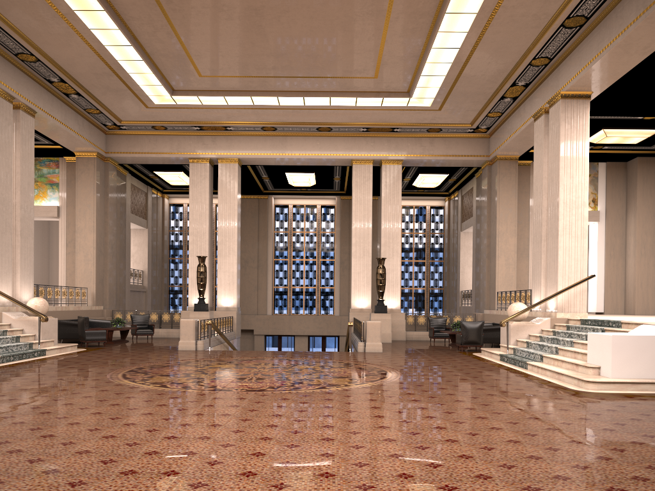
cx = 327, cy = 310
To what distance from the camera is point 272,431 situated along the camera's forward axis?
5.48 metres

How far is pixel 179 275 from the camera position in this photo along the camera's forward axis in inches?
1076

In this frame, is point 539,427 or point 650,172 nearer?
point 539,427

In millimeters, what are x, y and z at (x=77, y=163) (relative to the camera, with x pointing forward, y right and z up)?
(19250, -8532, 4996)

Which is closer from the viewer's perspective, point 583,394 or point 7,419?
point 7,419

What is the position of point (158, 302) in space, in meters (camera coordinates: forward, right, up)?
(26.30, -7.87, 0.38)

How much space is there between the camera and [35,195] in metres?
20.0

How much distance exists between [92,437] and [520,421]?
14.2ft

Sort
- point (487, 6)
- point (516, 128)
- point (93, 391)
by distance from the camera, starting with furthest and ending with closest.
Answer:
point (516, 128)
point (487, 6)
point (93, 391)

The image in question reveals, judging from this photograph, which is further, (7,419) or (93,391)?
(93,391)

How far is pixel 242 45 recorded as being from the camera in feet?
44.4

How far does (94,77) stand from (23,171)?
3184 millimetres

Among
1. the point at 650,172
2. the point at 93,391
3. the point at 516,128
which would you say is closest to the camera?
the point at 93,391

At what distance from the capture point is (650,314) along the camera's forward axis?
1919 centimetres

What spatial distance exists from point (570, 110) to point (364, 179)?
7865 mm

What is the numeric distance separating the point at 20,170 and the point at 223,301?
25.0 ft

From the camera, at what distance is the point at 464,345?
15.1 meters

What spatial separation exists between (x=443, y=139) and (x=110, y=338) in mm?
12858

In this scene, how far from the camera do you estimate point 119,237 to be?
21.3 meters

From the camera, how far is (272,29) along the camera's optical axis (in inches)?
501

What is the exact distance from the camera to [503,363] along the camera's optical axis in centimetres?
1213

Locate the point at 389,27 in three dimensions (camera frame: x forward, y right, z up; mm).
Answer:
(12567, 1391, 6314)

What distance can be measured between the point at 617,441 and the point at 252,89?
1434 centimetres
